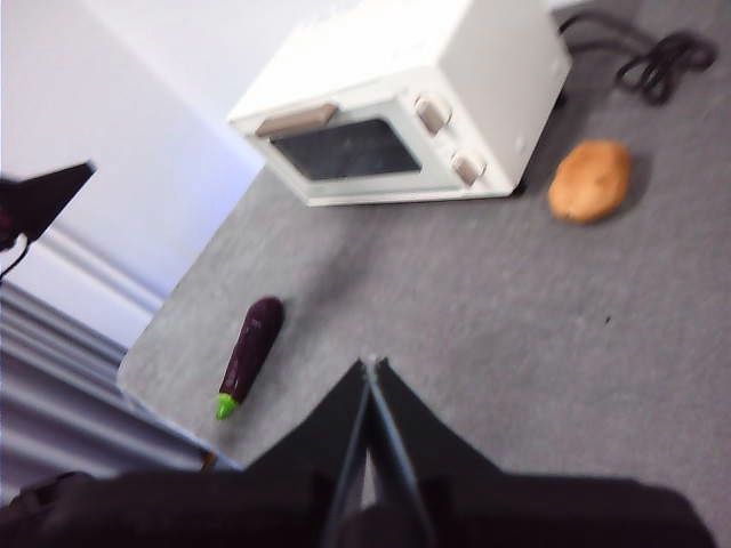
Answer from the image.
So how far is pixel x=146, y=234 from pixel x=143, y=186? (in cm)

About 14.2 centimeters

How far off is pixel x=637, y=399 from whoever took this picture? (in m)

About 0.387 meters

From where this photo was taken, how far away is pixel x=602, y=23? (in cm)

About 64.3 centimeters

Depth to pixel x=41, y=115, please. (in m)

About 1.335 meters

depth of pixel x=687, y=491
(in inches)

About 13.2 inches

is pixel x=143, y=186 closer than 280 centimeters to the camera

Yes

